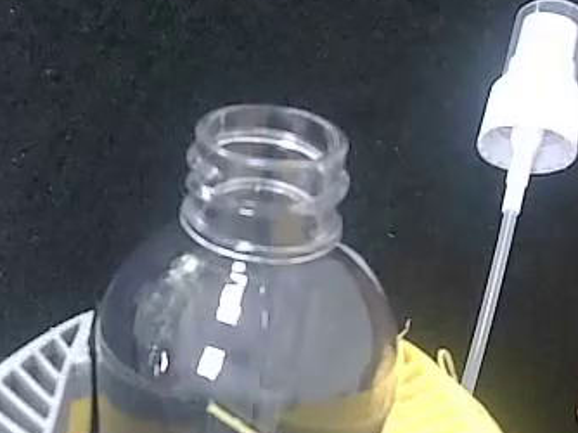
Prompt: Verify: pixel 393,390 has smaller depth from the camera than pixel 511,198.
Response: yep

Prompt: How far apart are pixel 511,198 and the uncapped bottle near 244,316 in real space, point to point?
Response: 12.0 cm

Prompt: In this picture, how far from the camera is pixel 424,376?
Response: 11.9 cm

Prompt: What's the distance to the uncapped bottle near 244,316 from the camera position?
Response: 10.2 cm

